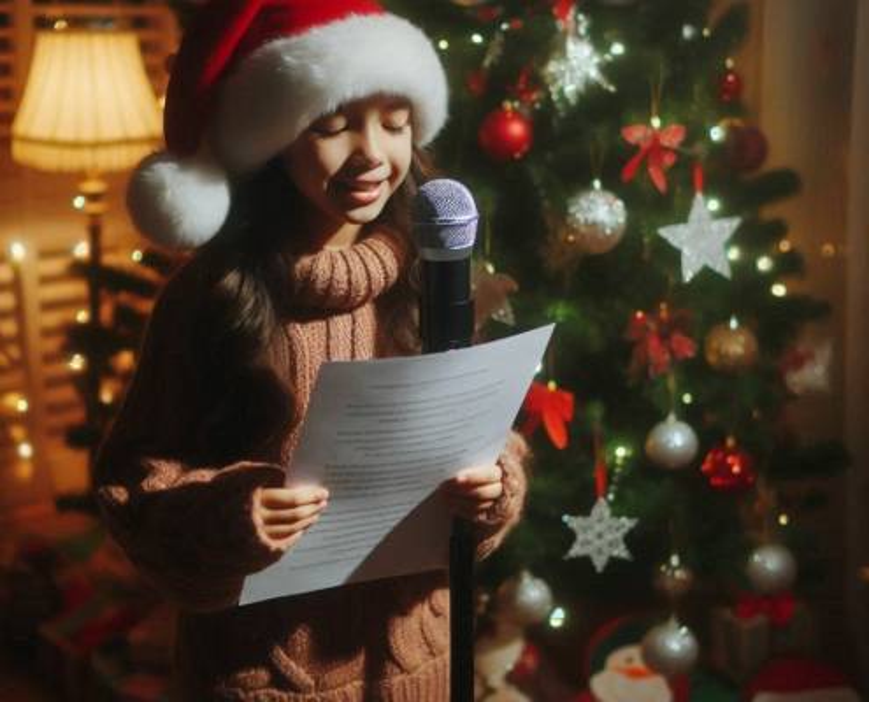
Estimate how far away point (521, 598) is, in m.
2.906
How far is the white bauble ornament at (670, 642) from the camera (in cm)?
297.8
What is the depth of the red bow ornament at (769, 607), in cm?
306.5
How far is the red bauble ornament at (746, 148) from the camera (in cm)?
301.4
